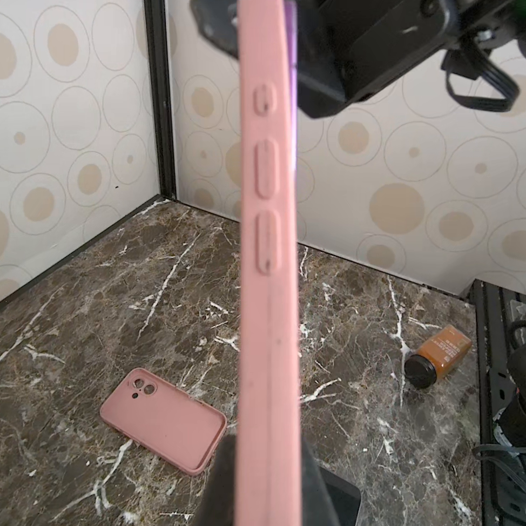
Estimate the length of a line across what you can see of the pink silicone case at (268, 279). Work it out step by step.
Real span: about 1.0 cm
Endpoints: (241, 279), (296, 279)
Apparent span = 296 - 241 = 55 px
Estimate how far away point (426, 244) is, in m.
0.73
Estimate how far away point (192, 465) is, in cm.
41.5
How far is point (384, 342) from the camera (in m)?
0.58
